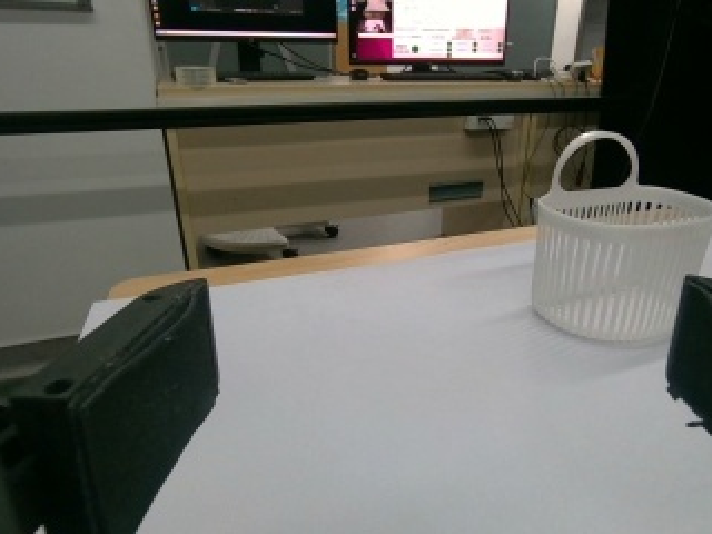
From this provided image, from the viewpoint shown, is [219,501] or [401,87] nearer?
[219,501]

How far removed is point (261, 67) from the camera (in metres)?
1.79

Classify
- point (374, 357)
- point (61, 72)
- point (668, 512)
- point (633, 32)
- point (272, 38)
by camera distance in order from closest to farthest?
point (668, 512) < point (374, 357) < point (61, 72) < point (633, 32) < point (272, 38)

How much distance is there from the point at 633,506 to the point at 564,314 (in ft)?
0.52

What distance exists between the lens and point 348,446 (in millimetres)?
263

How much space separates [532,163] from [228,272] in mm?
1443

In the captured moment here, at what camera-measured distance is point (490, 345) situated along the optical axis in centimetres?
34.9

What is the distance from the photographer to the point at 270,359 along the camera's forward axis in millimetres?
343

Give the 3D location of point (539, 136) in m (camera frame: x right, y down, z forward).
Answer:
(0.648, -0.459, 1.659)

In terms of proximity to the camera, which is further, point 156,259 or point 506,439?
point 156,259

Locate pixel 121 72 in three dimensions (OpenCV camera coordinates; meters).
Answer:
(-0.579, -0.483, 1.235)

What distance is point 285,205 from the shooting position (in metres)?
1.52

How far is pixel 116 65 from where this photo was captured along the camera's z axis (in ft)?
4.03

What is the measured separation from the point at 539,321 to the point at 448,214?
189.3 cm

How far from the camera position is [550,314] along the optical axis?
0.37 meters

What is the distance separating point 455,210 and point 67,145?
146.7 cm

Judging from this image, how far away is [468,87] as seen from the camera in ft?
4.96
